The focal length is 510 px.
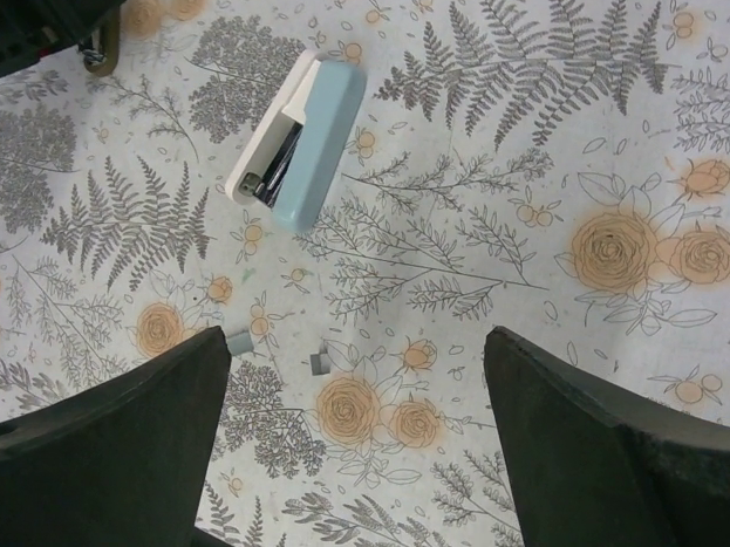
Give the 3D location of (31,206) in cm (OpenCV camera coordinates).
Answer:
(-26.8, -5.4, 40.0)

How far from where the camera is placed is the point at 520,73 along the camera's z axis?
287 mm

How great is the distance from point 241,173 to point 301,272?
70 millimetres

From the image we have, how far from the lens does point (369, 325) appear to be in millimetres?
303

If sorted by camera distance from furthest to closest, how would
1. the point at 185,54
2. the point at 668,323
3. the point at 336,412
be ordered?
the point at 185,54
the point at 336,412
the point at 668,323

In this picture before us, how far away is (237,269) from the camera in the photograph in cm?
33.4

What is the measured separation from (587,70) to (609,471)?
0.845ft

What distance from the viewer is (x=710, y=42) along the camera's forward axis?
258mm

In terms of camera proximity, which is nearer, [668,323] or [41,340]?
[668,323]

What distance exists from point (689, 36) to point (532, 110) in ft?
0.272

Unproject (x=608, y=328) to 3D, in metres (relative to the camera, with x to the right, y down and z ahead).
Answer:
(0.126, 0.028, 0.262)

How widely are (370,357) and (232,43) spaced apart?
0.774 ft

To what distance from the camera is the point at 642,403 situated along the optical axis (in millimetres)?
90

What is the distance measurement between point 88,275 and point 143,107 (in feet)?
0.434

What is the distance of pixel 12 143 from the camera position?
16.22 inches

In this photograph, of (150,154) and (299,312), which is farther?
(150,154)

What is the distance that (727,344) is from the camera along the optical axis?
24.5 centimetres

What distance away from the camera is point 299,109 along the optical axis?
0.301 meters

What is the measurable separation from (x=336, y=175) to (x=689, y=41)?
20.1 cm

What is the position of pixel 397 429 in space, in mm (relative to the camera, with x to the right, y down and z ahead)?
(19, 90, 292)

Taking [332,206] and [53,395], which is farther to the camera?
[53,395]

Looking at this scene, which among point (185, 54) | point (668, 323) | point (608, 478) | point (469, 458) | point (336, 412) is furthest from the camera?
point (185, 54)

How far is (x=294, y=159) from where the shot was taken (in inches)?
11.63
